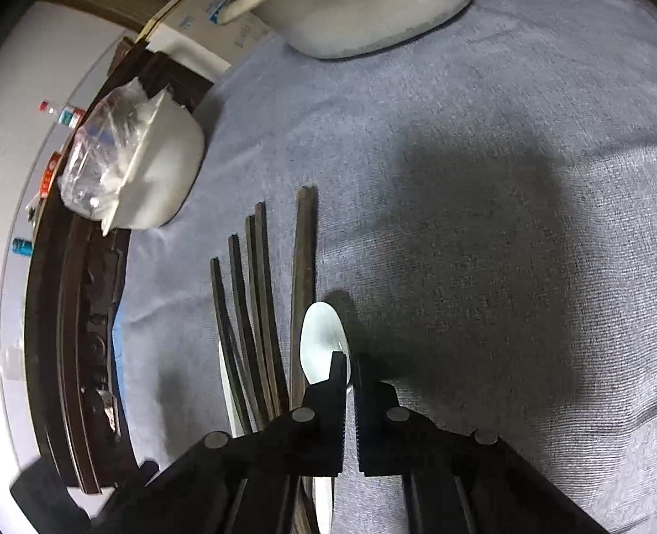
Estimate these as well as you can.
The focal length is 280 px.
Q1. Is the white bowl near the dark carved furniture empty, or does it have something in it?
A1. It is not empty; it has crumpled clear plastic in it.

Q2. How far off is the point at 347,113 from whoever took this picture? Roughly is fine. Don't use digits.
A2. seventeen centimetres

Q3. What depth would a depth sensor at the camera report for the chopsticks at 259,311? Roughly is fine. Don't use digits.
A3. seventeen centimetres

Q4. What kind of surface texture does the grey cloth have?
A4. The grey cloth has a visible woven, slightly wrinkled texture.

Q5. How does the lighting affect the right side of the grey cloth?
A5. It casts a large, soft-edged dark shadow

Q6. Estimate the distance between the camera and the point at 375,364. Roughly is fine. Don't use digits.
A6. twelve centimetres

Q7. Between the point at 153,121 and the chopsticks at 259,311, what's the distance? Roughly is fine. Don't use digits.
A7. twenty-three centimetres

